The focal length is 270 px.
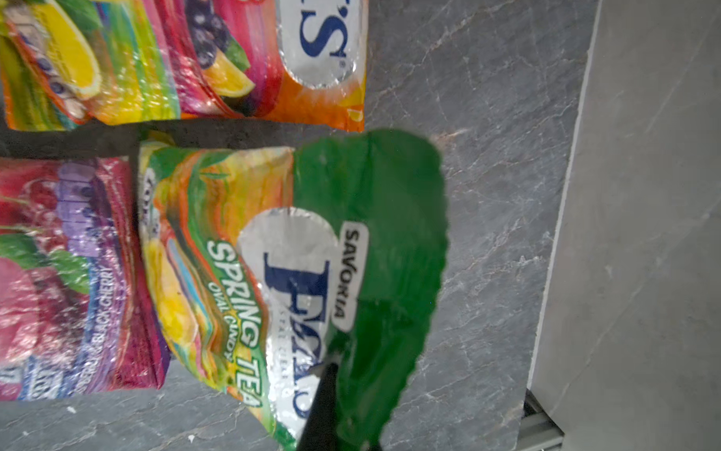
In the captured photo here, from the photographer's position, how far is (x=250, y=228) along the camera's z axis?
7.6 centimetres

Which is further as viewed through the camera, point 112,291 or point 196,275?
point 112,291

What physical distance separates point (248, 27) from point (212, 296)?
3.75 inches

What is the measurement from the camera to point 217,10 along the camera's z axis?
0.093 meters

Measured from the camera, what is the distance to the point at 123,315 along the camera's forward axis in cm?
12.1

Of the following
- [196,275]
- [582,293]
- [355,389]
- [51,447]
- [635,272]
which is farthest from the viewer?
[582,293]

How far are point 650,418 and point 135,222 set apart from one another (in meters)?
0.403

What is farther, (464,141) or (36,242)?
(464,141)

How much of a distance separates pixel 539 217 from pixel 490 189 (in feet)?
0.172

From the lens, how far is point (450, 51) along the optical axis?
156 mm

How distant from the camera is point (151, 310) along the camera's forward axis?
130 mm

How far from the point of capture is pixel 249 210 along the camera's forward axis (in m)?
0.076

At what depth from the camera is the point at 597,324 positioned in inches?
10.59

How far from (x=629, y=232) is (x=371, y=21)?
25.4 cm

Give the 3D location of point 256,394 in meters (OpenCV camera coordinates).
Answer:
(-0.041, 0.063, 0.101)

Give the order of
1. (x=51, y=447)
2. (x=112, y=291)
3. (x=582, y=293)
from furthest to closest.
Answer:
(x=582, y=293)
(x=51, y=447)
(x=112, y=291)

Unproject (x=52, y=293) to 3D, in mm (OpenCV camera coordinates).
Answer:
(-138, 28, 107)

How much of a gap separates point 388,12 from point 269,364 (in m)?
0.165

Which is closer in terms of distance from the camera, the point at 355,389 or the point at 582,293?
the point at 355,389

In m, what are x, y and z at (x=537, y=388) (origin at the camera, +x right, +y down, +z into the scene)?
(0.219, 0.192, 0.348)

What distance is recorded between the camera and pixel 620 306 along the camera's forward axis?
0.815 ft

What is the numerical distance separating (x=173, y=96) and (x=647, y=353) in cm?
37.0

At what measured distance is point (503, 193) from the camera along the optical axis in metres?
0.196
